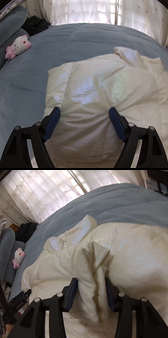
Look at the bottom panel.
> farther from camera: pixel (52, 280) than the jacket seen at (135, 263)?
yes
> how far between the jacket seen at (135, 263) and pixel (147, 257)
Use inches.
about 0.9 inches
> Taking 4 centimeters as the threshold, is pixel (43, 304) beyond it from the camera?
yes
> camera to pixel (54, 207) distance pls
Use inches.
about 40.3 inches
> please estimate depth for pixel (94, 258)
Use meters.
about 0.115 meters
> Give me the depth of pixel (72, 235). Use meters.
about 0.270 meters
